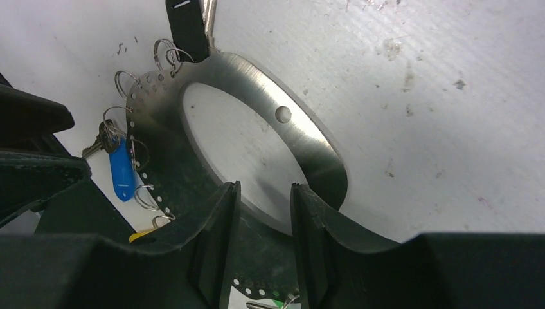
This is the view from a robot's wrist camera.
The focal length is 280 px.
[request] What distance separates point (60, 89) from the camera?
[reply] 22.0 cm
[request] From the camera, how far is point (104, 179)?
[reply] 22.4 cm
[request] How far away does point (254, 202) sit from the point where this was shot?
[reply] 17.4 cm
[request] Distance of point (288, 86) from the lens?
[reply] 14.9 cm
